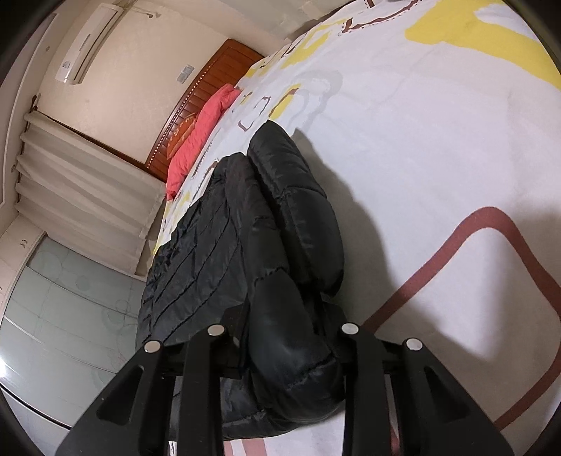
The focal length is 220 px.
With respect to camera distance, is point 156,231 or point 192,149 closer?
point 192,149

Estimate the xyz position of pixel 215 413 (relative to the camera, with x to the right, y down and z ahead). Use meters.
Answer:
(-0.019, 0.049, 0.042)

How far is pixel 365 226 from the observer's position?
13.8 centimetres

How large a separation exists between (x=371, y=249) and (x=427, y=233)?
3.8cm

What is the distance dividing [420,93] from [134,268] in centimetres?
283.6

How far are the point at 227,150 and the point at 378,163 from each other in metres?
0.504

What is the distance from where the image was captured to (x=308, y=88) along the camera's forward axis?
302 mm

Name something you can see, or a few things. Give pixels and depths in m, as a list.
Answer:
- white patterned bedsheet (438,158): 0.107 m
- coral pillow (196,140): 1.199 m
- wooden headboard (210,84): 1.360 m
- bulky black quilted puffer jacket (252,239): 0.120 m

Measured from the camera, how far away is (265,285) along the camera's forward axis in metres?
0.093

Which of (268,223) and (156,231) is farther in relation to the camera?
(156,231)

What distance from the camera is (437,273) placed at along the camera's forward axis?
0.090 metres

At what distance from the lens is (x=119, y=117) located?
4.182ft

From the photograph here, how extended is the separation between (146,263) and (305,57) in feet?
8.520

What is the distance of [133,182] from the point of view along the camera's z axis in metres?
1.592

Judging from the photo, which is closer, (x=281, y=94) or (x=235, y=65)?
(x=281, y=94)

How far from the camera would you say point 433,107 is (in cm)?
11.6

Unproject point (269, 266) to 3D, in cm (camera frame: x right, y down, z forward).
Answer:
(-0.7, 1.4, 10.2)

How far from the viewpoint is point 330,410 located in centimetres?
6.2
